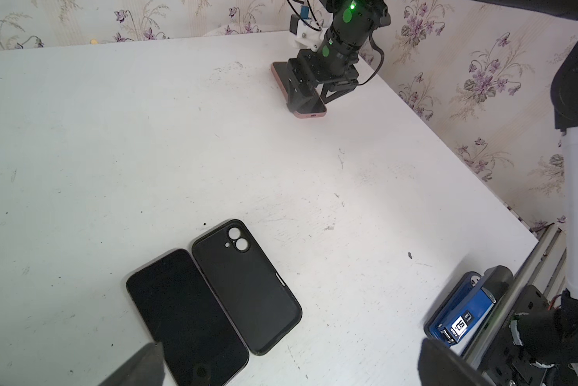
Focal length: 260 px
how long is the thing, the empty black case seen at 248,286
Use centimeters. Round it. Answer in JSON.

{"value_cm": 15}

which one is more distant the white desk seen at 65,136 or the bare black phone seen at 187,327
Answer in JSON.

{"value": "white desk"}

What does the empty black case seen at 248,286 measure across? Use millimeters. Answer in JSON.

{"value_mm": 77}

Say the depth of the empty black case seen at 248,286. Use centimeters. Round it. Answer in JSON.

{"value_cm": 33}

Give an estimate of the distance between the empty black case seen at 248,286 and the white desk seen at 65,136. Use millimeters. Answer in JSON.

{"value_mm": 317}

